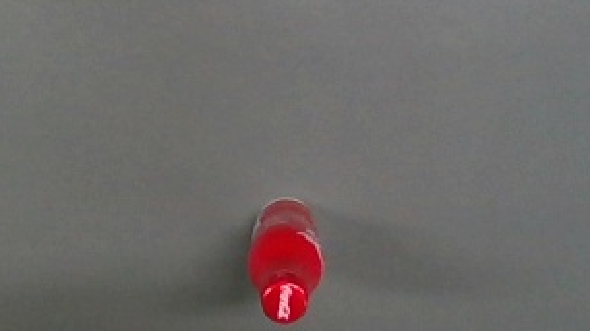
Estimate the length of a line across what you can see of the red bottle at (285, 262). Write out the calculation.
Real span ≈ 5.0 cm
Edge pixels: (248, 262), (324, 262)
Apparent span = 324 - 248 = 76 px
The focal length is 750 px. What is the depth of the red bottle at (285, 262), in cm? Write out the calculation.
Distance = focal length × real span / apparent span = 750 × 5.0 / 76 = 49.3 cm
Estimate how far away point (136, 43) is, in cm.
61.2
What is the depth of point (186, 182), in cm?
62.1
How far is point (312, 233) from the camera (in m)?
0.55
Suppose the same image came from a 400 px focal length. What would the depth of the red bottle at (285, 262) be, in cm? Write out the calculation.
Distance = focal length × real span / apparent span = 400 × 5.0 / 76 = 26.3 cm
